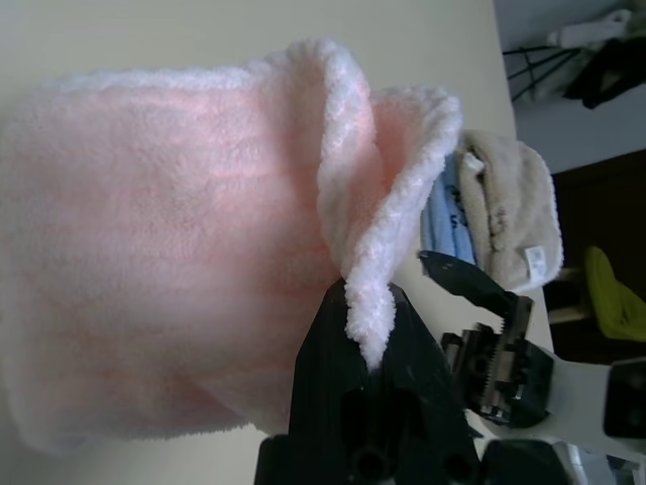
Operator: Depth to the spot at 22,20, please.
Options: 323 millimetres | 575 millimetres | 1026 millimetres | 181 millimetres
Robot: 181 millimetres
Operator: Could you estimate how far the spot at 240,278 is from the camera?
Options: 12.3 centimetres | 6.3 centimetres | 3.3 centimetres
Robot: 12.3 centimetres
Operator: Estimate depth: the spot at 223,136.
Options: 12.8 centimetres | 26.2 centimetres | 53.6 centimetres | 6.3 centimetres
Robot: 12.8 centimetres
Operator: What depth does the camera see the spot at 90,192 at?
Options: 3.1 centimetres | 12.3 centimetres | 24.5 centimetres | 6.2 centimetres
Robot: 12.3 centimetres
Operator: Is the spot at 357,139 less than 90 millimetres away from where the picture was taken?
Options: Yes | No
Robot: No
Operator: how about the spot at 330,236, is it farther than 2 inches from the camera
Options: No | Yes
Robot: Yes
